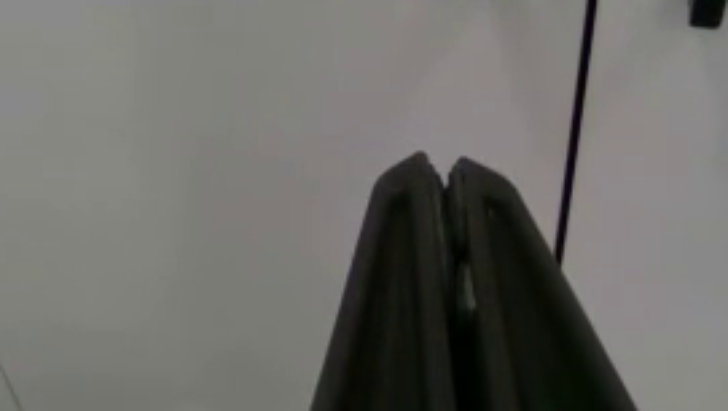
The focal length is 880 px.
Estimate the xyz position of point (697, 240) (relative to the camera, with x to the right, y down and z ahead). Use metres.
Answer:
(0.144, 0.016, 0.375)

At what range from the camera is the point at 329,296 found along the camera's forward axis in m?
0.486

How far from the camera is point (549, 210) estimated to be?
1.290 ft

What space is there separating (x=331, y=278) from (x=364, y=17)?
159 mm

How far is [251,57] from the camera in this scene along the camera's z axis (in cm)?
40.2

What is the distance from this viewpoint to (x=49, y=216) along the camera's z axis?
51.6 centimetres

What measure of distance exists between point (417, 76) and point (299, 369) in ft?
0.739

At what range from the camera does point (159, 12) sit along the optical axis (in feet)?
1.315

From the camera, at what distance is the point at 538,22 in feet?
1.131

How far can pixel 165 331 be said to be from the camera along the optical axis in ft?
1.803

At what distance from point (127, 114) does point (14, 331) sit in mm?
238

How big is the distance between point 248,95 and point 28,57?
0.390 feet

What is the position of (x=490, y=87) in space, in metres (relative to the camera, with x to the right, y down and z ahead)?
(0.054, -0.049, 0.372)

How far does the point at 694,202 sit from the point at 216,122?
223 mm

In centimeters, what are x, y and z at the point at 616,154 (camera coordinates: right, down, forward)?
(10.6, -2.0, 36.3)

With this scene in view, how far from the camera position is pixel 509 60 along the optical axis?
0.361 metres

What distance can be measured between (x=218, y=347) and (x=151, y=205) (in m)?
0.110

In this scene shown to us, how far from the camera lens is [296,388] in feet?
1.787
